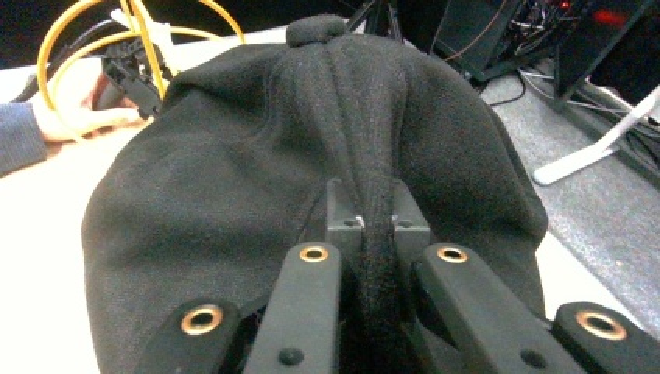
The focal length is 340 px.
Say which is nearer to the lens: the spot at pixel column 659, row 201 or the spot at pixel column 492, row 69.
Answer: the spot at pixel column 659, row 201
From where the camera is, is the spot at pixel column 657, row 170 the more distant one compared to the spot at pixel column 106, row 133? Answer yes or no.
Answer: yes
Let me check the distance from the spot at pixel column 472, row 84 to the spot at pixel column 492, row 69.
Answer: 0.4 ft
the depth at the spot at pixel column 393, row 239?
Answer: 0.3 ft
